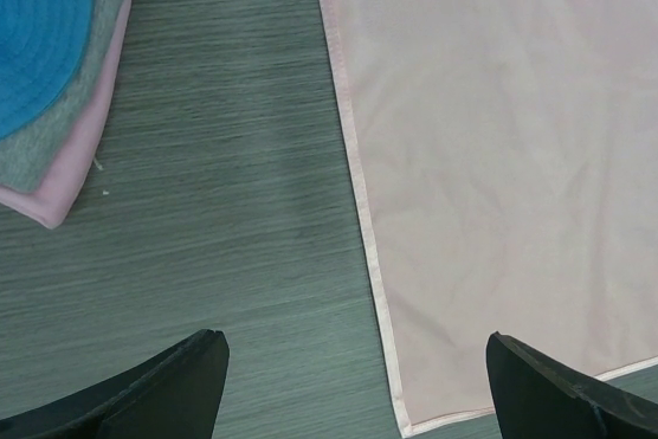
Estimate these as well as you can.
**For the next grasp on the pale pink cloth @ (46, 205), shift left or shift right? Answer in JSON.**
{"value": "left"}

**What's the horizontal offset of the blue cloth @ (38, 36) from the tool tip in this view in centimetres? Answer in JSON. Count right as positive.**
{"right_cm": -14.8}

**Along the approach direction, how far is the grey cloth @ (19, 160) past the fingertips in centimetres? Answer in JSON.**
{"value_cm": 10.7}

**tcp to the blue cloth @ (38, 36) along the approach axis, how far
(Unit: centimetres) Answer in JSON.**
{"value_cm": 14.4}

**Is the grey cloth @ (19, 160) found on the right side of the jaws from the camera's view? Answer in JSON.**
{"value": false}

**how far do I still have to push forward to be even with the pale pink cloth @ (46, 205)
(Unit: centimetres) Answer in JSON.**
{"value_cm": 10.2}

